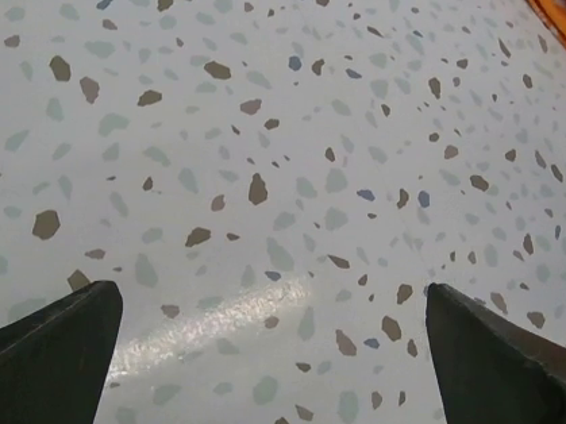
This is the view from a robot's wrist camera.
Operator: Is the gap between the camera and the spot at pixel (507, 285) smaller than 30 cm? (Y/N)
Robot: N
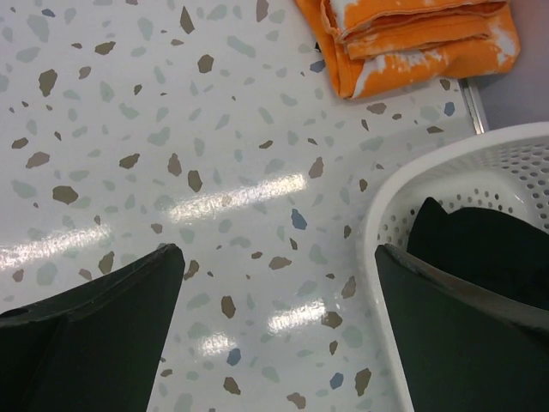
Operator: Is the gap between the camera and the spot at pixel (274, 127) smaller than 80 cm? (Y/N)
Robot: Y
